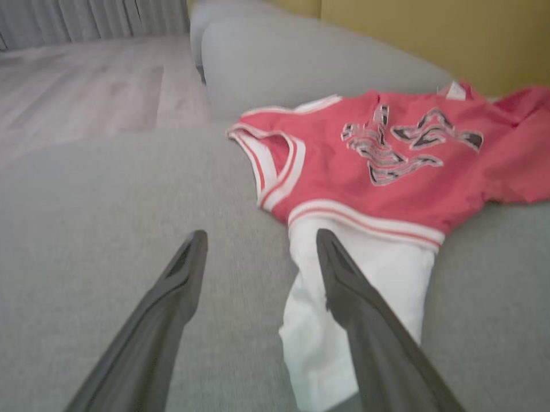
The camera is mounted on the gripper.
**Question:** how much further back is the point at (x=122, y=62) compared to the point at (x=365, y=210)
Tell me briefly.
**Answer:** Around 192.7 cm, I think.

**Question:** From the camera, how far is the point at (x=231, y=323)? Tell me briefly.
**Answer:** 16.8 cm from the camera.

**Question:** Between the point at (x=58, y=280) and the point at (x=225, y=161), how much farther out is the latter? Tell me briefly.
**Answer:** By about 11.4 cm.

